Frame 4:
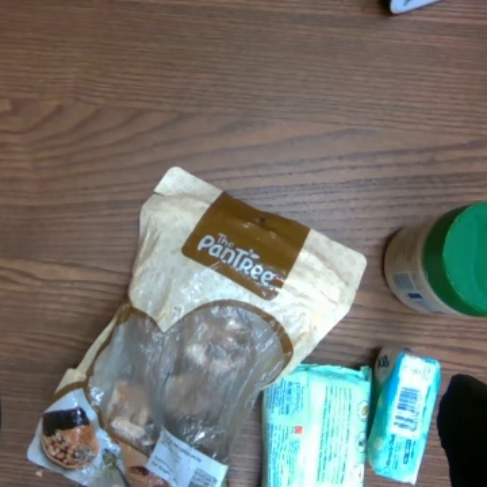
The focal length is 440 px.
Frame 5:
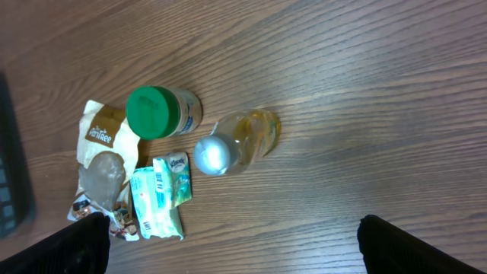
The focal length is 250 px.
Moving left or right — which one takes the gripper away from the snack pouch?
Right

